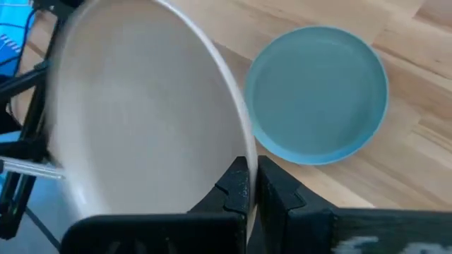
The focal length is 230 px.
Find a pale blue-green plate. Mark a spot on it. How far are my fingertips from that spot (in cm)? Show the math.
Where the fingertips would meet: pixel (252, 166), depth ≈ 10.9 cm
Pale blue-green plate: pixel (316, 89), depth ≈ 32.2 cm
Ahead = object depth - fingertip depth = 32.2 - 10.9 = 21.3 cm
Right of the fingertips ≈ 11.0 cm
Down from the fingertips ≈ -7.3 cm
Straight-line distance = sqrt(ahead^2 + right^2 + down^2) = sqrt(21.3^2 + 11.0^2 + (-7.3)^2) = 25.1 cm
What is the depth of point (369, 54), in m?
0.285
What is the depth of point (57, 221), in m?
1.904
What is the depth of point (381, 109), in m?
0.283
